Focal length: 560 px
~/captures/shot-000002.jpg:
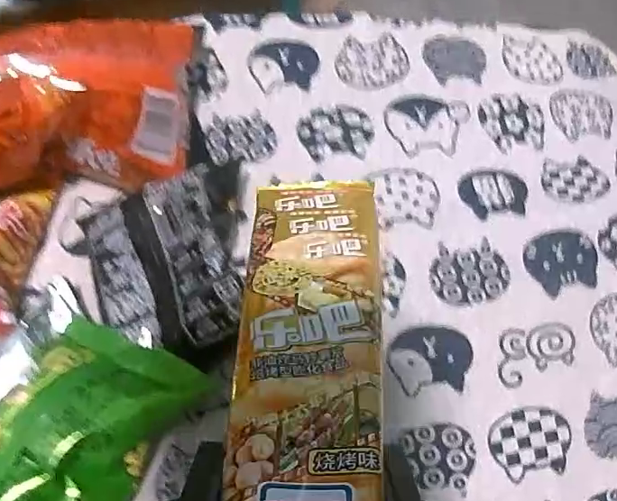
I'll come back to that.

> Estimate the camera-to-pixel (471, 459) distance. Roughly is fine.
22 centimeters.
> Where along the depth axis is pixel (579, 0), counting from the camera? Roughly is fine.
103 centimeters.
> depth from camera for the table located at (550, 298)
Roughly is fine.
26 centimeters.
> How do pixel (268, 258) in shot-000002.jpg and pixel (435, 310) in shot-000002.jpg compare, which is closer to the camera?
Pixel (268, 258) in shot-000002.jpg.
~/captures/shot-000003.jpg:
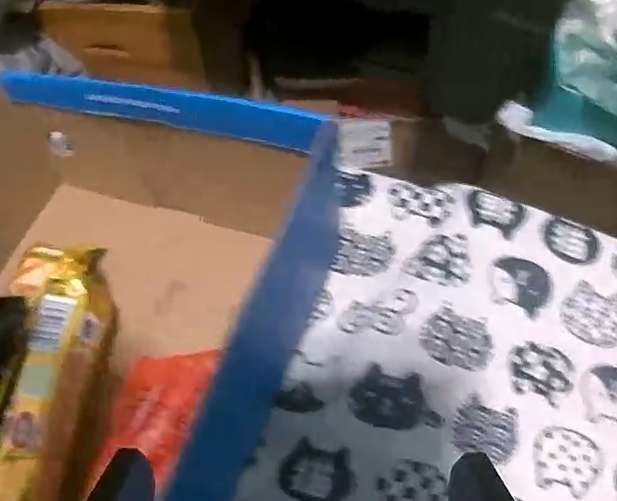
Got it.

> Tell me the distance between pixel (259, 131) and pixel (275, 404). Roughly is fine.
14 centimeters.
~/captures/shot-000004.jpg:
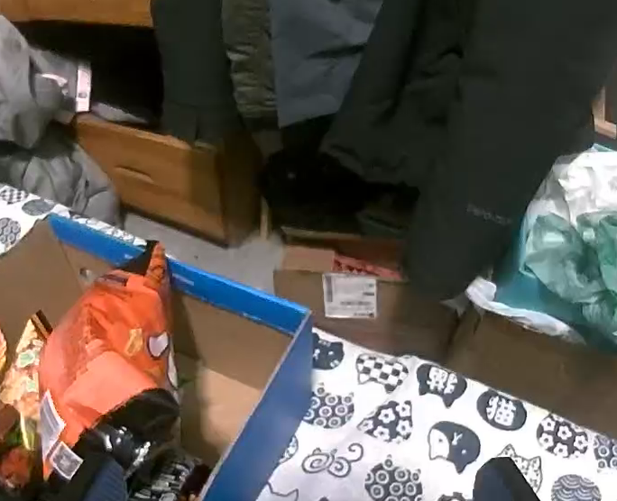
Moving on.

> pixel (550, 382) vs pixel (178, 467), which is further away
Pixel (550, 382).
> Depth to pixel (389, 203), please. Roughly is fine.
89 centimeters.
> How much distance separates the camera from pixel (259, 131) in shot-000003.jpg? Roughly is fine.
26 centimeters.
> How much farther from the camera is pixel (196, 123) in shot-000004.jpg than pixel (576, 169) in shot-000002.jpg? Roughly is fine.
40 centimeters.
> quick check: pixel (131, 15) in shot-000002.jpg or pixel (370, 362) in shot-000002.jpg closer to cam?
Pixel (370, 362) in shot-000002.jpg.
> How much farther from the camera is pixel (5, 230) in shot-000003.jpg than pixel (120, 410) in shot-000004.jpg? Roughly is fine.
12 centimeters.
